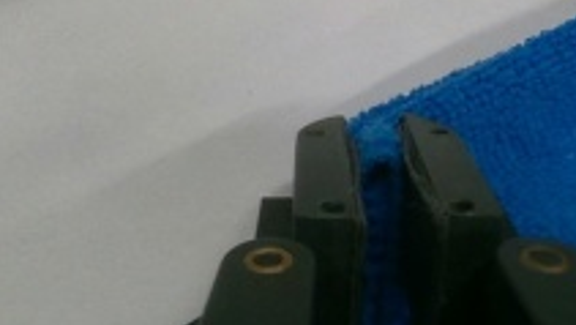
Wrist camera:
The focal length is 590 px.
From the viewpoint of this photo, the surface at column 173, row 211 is 110mm away.
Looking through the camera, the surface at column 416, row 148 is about 86mm away.
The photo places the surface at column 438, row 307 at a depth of 73mm.
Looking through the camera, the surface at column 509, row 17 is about 140mm away.
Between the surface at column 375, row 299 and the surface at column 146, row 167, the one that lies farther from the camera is the surface at column 146, row 167.
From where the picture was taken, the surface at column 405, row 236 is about 86mm away.
